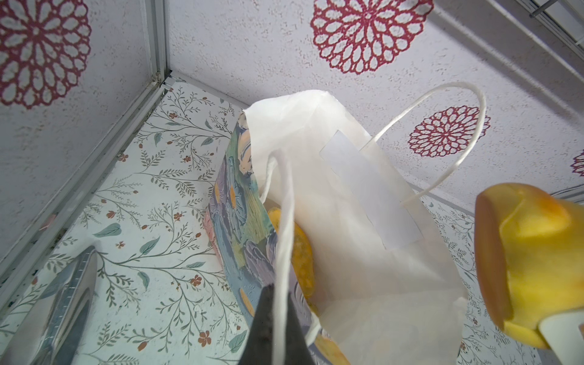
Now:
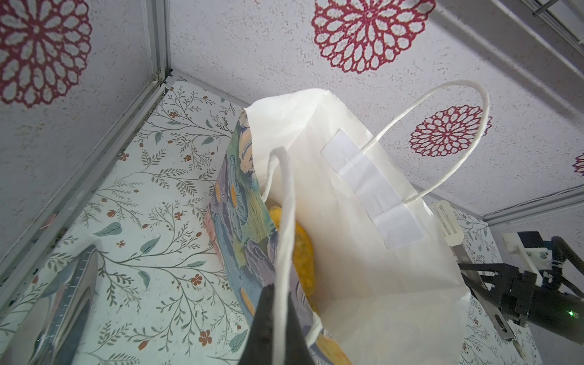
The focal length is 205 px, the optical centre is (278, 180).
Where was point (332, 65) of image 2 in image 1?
[331, 66]
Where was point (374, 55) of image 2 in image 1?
[373, 56]
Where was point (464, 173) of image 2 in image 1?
[463, 173]
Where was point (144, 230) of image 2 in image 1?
[143, 231]
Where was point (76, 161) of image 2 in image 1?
[76, 162]
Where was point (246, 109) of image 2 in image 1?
[245, 111]
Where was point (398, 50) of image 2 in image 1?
[396, 51]
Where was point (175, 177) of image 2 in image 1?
[174, 178]
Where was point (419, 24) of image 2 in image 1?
[417, 25]
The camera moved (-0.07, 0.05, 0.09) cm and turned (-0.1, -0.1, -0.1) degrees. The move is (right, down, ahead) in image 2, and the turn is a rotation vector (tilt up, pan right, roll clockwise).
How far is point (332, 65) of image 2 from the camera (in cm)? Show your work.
Same point in image 1: (331, 66)
Lens distortion: small, but non-square pixels can throw off triangulation
Estimated depth ≈ 45.5 cm
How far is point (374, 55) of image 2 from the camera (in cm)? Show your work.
Same point in image 1: (373, 56)
Lens distortion: small, but non-square pixels can throw off triangulation
Estimated depth ≈ 42.8 cm
